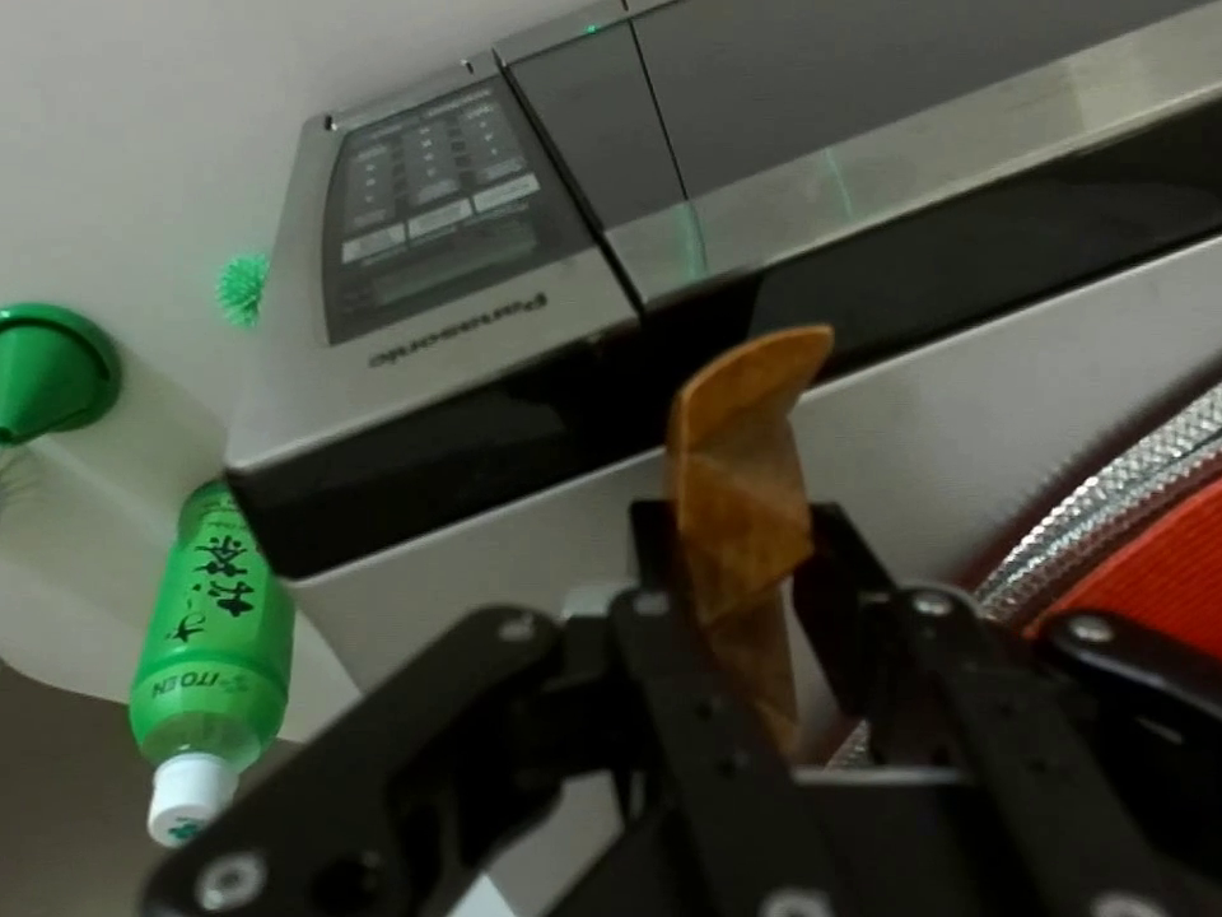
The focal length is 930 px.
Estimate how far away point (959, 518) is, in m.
0.216
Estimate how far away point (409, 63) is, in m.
0.423
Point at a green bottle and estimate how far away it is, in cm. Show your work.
Position in the image: (217, 653)
Edges: (143, 650), (287, 689)
Span in pixels = sqrt((287 - 143)**2 + (689 - 650)**2) = 149 px
True span ~ 6.6 cm
Depth = focal length * true span / span in pixels = 930 * 6.6 / 149 = 41.2 cm
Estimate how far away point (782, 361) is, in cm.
15.2
